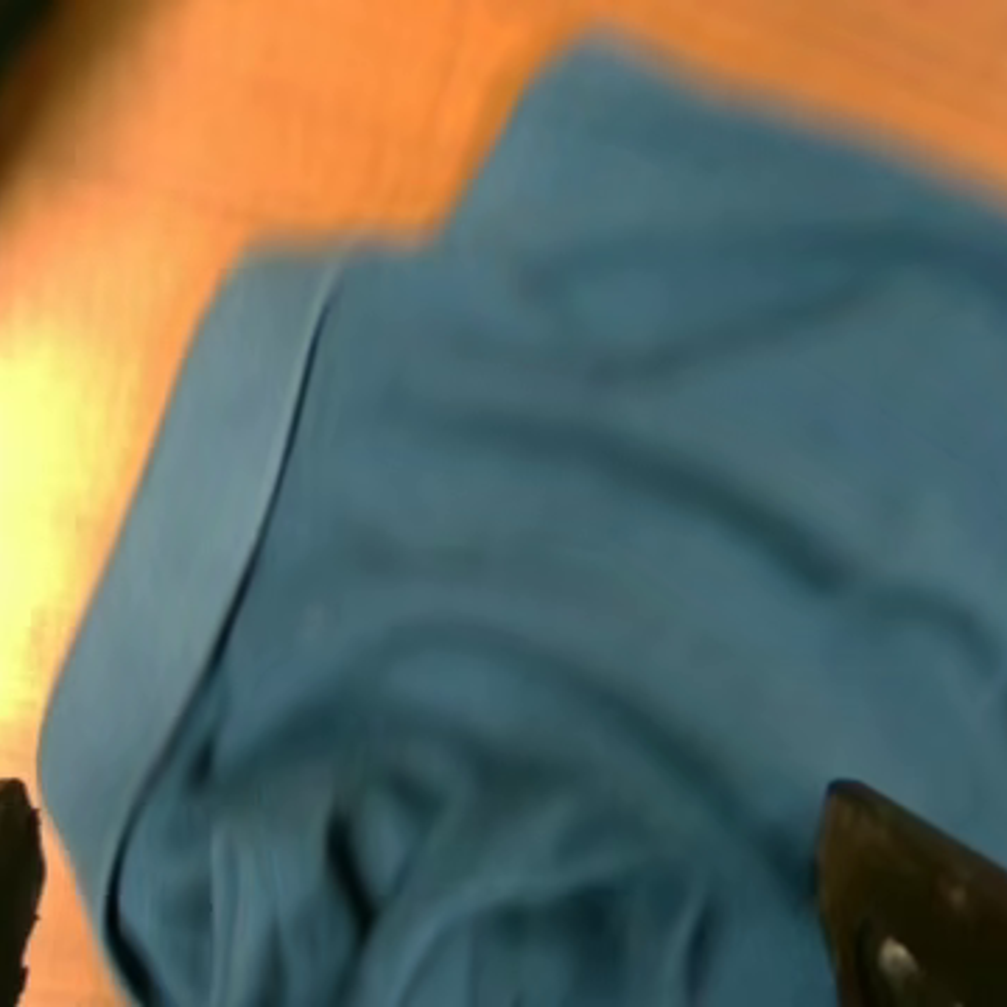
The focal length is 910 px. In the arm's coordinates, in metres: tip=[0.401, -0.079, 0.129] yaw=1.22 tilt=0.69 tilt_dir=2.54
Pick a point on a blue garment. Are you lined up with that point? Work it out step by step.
Blue garment: pixel (717, 490)
Going straight down, the gripper lands at: (318, 747)
Offset right in the image: about 0.116 m
Offset up in the image: about 0.074 m
Image right, in the arm's axes = (cos(yaw), sin(yaw)) = (cos(1.22), sin(1.22)) = (0.344, 0.939)
Image up, in the arm's axes = (-sin(yaw), cos(yaw)) = (-0.939, 0.344)
Move = offset right * image right + offset up * image up = 0.116 * (0.344, 0.939) + 0.074 * (-0.939, 0.344) = (-0.030, 0.134) m
Goal = tip + move = (0.401, -0.079) + (-0.030, 0.134) = (0.371, 0.055) m
Length of the move = sqrt((-0.030)^2 + 0.134^2) = 0.137 m
Lined up (within 0.02 m)? 0.137 >= 0.02, so no
